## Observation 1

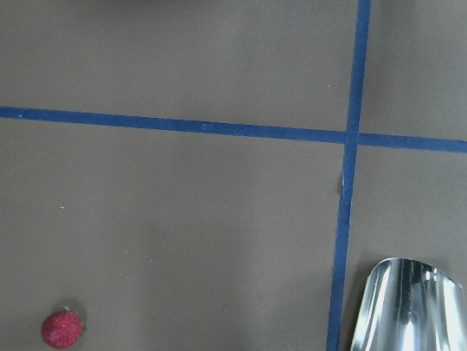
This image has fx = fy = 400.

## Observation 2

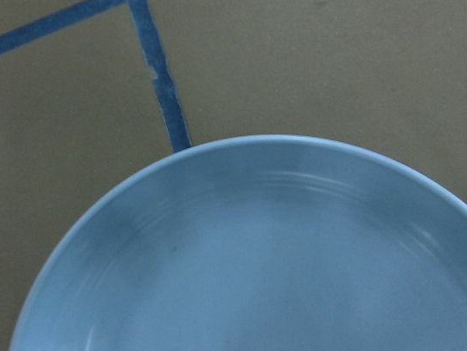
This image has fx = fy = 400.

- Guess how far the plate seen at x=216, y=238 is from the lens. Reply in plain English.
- Its depth is about 16.7 centimeters.
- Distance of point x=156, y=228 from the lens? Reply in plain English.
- Around 16.5 centimeters.
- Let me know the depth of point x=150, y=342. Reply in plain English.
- Maybe 16.5 centimeters.
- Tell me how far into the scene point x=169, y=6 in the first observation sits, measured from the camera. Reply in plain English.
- The depth is 34.3 centimeters.
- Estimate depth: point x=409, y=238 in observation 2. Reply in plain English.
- It's about 15.3 centimeters away.
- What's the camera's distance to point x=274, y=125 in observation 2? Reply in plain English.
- Around 17.6 centimeters.
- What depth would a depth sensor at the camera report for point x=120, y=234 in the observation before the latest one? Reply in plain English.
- Point x=120, y=234 in the observation before the latest one sits about 34.4 centimeters away.
